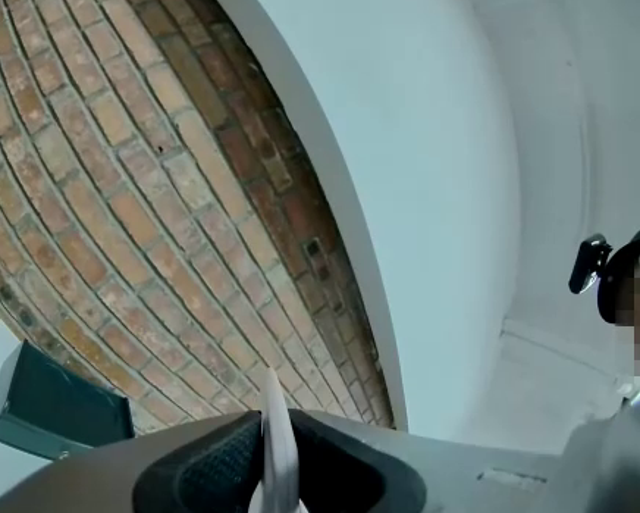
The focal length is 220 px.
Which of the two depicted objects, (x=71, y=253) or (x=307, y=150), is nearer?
(x=71, y=253)

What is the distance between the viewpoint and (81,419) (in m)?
0.161

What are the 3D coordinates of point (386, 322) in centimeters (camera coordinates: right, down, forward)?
(18.7, 17.5, 59.2)

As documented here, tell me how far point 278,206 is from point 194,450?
0.482 metres

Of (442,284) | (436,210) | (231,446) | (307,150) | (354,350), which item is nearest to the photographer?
(231,446)

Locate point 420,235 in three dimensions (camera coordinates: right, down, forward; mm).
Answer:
(250, -55, 554)

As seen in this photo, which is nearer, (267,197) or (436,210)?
(267,197)

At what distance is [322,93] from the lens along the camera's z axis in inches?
14.07

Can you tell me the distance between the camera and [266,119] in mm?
452

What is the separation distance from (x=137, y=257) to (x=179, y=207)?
0.410 feet

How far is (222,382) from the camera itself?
0.451m

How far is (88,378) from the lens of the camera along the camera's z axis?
0.257 m

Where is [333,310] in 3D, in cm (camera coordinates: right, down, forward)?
(4.3, 15.6, 63.5)

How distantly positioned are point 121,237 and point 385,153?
53.5 cm

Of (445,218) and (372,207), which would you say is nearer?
(372,207)

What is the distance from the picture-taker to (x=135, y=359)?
0.325 metres

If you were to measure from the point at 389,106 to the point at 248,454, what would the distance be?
0.584m

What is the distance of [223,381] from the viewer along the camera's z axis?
1.486 ft

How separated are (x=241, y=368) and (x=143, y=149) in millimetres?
528

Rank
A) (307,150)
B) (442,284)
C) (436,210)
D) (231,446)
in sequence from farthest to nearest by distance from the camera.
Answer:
(442,284) → (436,210) → (307,150) → (231,446)

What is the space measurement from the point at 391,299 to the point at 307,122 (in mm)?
428

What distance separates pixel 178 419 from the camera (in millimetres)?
383

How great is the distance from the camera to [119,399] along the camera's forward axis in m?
0.277
